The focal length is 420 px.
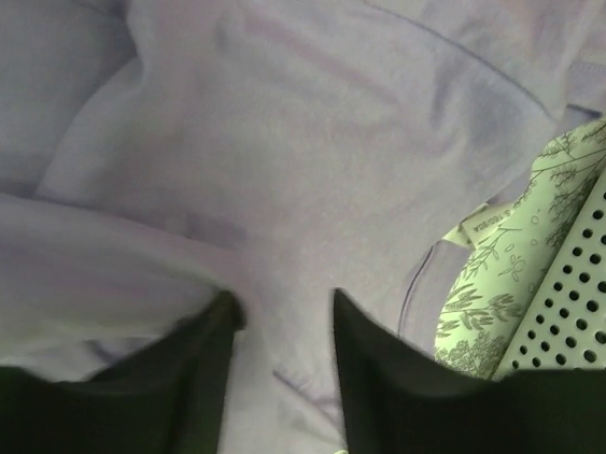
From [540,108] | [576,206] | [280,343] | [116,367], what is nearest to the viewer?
[116,367]

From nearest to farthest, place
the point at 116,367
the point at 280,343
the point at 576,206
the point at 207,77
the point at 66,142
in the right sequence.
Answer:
1. the point at 116,367
2. the point at 66,142
3. the point at 207,77
4. the point at 280,343
5. the point at 576,206

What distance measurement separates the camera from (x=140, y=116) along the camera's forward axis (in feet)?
0.435

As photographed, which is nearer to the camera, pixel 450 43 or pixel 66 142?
pixel 66 142

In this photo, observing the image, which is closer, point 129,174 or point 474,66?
point 129,174

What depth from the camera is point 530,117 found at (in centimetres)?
18.0

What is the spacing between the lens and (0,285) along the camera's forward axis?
133 mm

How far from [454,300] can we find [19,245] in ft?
0.709

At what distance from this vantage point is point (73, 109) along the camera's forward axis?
14.1cm

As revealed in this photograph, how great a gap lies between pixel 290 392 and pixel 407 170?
127mm

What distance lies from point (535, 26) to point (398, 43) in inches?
2.03

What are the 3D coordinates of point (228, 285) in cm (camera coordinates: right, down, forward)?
(-2.9, 2.3, 16.3)

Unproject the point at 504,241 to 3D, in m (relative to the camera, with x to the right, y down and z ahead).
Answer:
(0.114, 0.008, 0.242)

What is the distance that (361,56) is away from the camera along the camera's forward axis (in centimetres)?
17.1

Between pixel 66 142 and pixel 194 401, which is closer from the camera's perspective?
pixel 194 401

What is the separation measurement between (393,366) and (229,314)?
5.8 centimetres

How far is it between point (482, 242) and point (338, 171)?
0.337 ft

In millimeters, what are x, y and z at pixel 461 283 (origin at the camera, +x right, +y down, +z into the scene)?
(90, 32, 244)

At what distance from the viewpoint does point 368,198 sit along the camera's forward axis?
198mm

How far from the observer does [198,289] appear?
0.157m

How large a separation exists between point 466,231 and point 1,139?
0.670 ft

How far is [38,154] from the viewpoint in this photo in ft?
0.468

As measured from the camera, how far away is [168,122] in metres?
0.144
